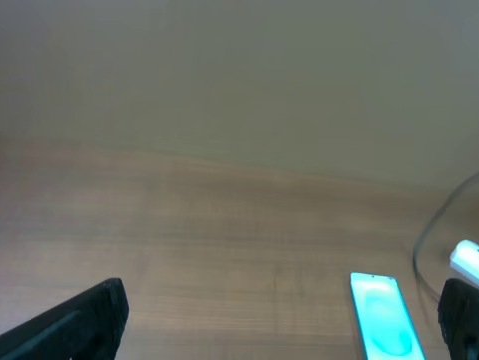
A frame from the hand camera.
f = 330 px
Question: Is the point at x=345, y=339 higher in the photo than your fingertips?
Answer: no

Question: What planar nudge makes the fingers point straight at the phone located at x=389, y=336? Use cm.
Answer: right: 11.9 cm, then down: 25.3 cm

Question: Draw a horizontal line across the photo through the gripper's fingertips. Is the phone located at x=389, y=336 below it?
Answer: yes

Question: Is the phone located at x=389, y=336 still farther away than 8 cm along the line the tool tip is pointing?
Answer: yes

